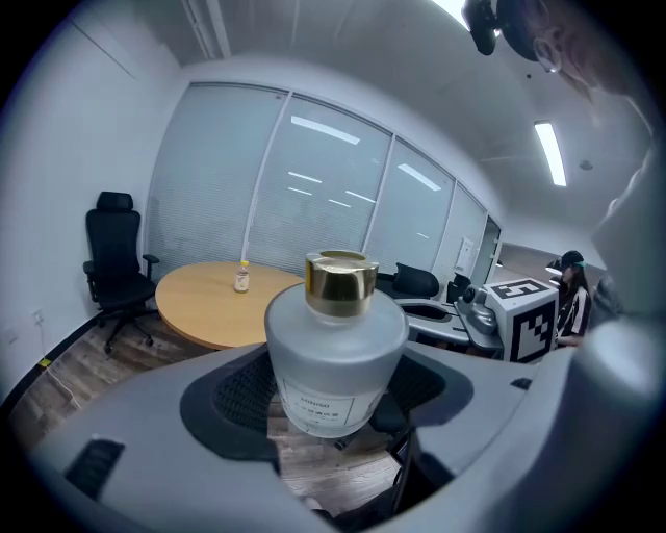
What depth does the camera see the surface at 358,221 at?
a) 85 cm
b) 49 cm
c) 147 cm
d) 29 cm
c) 147 cm
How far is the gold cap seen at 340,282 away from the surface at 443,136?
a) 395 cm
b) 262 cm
b) 262 cm
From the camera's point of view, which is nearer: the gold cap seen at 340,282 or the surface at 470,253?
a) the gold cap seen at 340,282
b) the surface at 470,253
a) the gold cap seen at 340,282
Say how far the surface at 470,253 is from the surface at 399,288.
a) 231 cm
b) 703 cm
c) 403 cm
a) 231 cm
